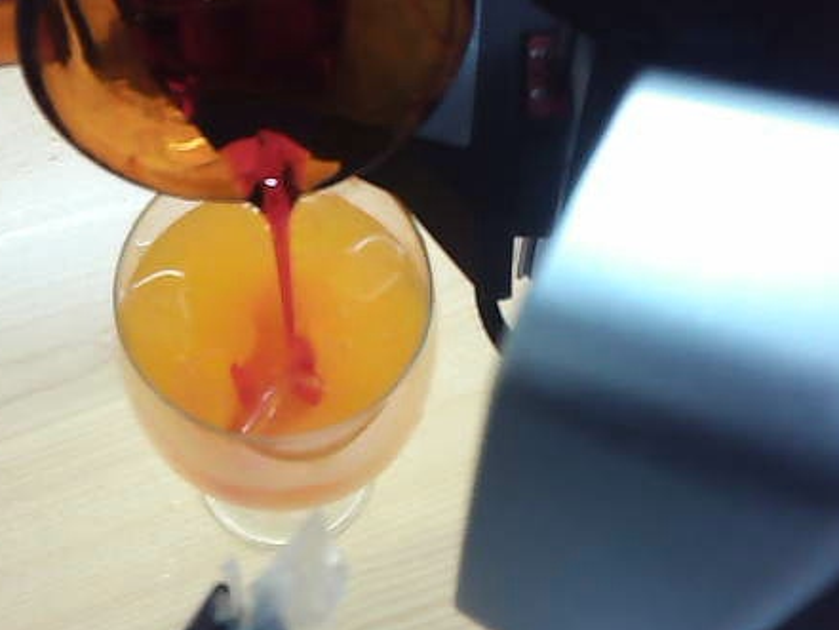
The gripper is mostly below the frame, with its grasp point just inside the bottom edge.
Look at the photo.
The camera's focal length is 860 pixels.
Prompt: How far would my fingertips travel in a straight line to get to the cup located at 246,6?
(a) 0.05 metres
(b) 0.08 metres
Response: b

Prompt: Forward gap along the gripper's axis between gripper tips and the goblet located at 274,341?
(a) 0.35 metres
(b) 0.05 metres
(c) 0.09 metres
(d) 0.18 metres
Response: c

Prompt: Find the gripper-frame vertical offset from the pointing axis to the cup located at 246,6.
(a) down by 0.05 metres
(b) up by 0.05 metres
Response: b

